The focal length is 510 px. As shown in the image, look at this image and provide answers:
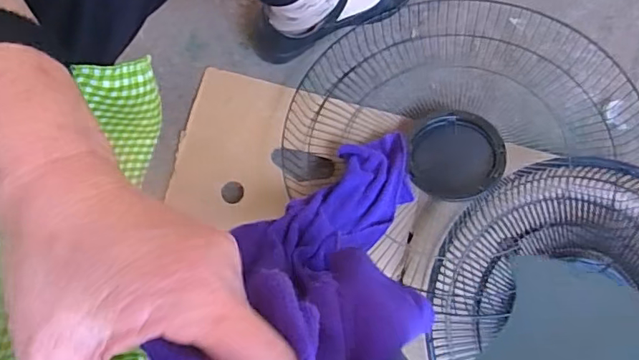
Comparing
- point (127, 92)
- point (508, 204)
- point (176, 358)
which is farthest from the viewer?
point (508, 204)

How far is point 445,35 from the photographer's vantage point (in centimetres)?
69.7

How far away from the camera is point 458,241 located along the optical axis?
63.9 centimetres

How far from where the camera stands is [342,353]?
0.210 metres

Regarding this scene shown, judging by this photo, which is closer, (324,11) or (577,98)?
(324,11)

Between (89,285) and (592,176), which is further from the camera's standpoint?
(592,176)

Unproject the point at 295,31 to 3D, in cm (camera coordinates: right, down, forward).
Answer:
(-2.9, -18.0, 62.4)

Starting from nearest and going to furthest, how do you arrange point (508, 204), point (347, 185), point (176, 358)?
point (176, 358) → point (347, 185) → point (508, 204)

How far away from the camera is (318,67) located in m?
0.681

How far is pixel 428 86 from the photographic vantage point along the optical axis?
0.694m

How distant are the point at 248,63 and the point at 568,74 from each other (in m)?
0.419

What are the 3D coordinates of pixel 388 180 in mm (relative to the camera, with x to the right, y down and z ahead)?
(82, 0, 607)

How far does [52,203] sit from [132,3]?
0.204 m

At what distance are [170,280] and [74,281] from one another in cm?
3.2

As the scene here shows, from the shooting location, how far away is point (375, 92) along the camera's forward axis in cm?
69.3

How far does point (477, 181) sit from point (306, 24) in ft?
0.913

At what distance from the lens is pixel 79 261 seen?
16.8 centimetres

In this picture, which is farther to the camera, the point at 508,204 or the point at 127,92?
the point at 508,204

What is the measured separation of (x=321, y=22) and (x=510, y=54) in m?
0.260

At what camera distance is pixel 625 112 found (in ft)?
2.299

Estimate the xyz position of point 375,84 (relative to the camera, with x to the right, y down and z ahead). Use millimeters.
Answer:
(75, -130, 694)

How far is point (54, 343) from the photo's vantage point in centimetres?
16.3

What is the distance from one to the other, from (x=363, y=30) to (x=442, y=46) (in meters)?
0.110
